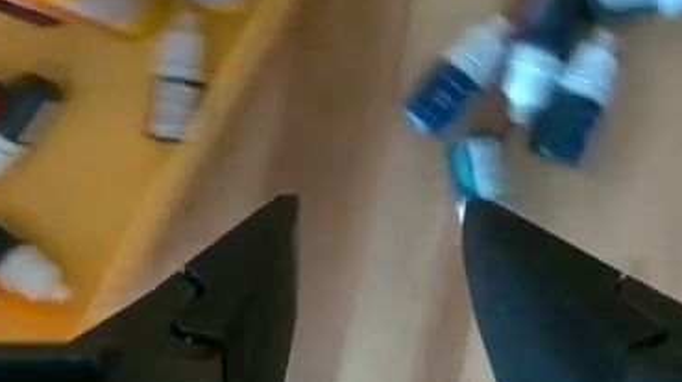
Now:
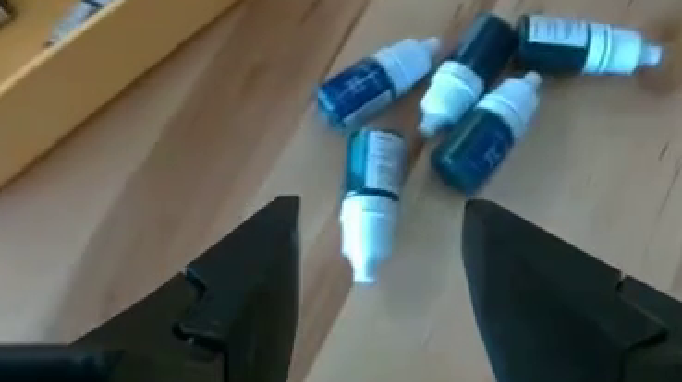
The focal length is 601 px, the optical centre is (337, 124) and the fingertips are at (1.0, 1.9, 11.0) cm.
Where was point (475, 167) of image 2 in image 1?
[572, 149]
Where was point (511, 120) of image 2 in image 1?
[596, 96]
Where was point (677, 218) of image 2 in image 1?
out of view
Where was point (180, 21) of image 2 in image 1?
[251, 82]
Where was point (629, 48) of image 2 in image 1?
out of view
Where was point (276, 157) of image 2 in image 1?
[377, 176]
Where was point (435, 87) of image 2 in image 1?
[516, 77]
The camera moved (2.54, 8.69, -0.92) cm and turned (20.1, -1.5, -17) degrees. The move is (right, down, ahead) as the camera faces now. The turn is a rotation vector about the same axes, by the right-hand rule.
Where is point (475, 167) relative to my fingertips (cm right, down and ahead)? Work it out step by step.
In image 1: (572, 149)
Lens distortion: small
Without the rotation = (572, 149) rotated by (-20.1, 1.5, 17) degrees = (563, 453)
Parallax in y = 453 - 167 = 286 px
Pixels from centre = 453 - 124 = 329 px
Depth = (focal length * move down - pixels from centre * move ahead) / parallax = (601 * 8.69 - 329 * (-0.92)) / 286 = (5222.69 - (-302.68)) / 286 = 5525.37 / 286 = 19.3 cm
Right of the camera = (x - centre x) * depth / focal length = (475 - 337) * 19.3 / 601 = 4.4 cm
Down from the camera = (y - centre y) * depth / focal length = (167 - 124) * 19.3 / 601 = 1.4 cm
Offset = (right, down, depth) - fingertips = (4.4, 1.4, 19.3) - (1.0, 1.9, 11.0) = (3.4, -0.5, 8.3) cm
Is that point where the fingertips would close? no
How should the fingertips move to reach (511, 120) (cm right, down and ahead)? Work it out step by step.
In image 1: (596, 96)
Lens distortion: small
Without the rotation = (596, 96) rotated by (-20.1, 1.5, 17) degrees = (598, 399)
Parallax in y = 399 - 120 = 279 px
Pixels from centre = 399 - 124 = 275 px
Depth = (focal length * move down - pixels from centre * move ahead) / parallax = (601 * 8.69 - 275 * (-0.92)) / 279 = (5222.69 - (-253)) / 279 = 5475.69 / 279 = 19.6 cm
Right of the camera = (x - centre x) * depth / focal length = (511 - 337) * 19.6 / 601 = 5.7 cm
Down from the camera = (y - centre y) * depth / focal length = (120 - 124) * 19.6 / 601 = -0.1 cm
Offset = (right, down, depth) - fingertips = (5.7, -0.1, 19.6) - (1.0, 1.9, 11.0) = (4.7, -2.0, 8.6) cm
Is that point where the fingertips would close? no
